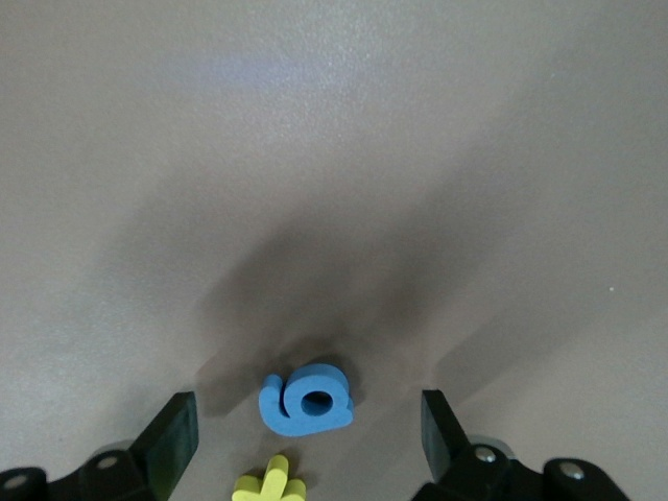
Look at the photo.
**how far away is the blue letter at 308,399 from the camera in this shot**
About 0.150 metres from the camera.

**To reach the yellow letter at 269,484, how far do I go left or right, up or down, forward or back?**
Looks like 0.015 metres left, 0.028 metres down and 0.013 metres back.

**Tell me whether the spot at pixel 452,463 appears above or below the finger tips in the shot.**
The spot at pixel 452,463 appears below the finger tips in the shot.

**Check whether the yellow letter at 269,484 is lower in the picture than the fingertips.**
Yes.

